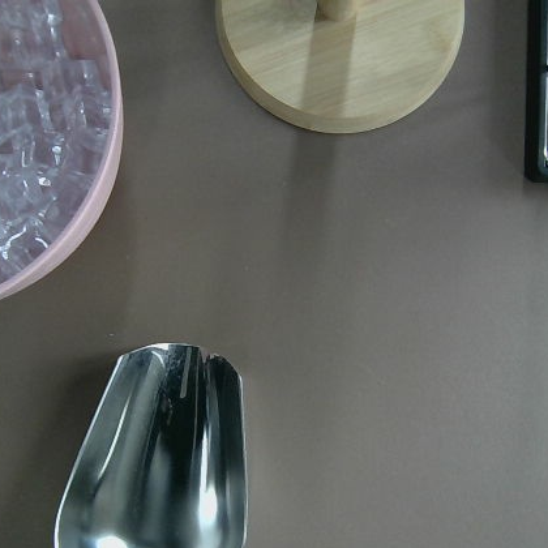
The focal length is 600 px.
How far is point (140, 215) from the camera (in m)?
0.363
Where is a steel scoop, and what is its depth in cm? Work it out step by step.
Pixel: (152, 512)
Endpoints: (67, 485), (245, 485)
Apparent span = 245 - 67 = 178 px
Actual span ~ 9.4 cm
Distance from the camera = focal length * actual span / apparent span = 600 * 9.4 / 178 = 31.7 cm
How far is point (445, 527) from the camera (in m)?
0.352
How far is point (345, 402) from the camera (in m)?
0.357
